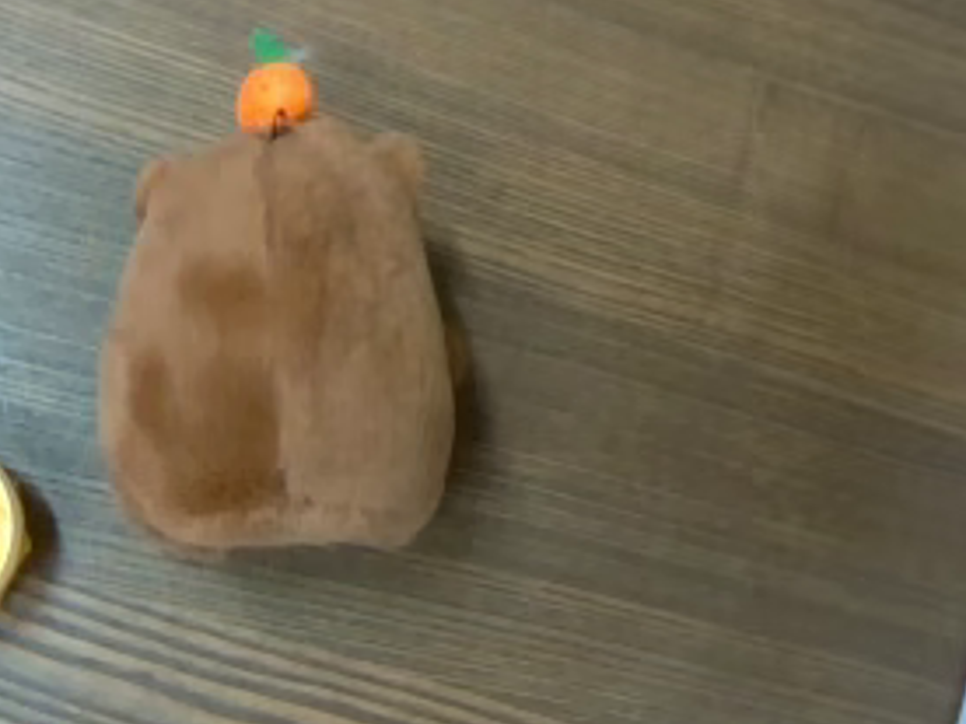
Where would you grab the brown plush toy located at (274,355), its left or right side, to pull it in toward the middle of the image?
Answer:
Right.
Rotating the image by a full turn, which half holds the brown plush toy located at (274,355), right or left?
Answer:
Left.
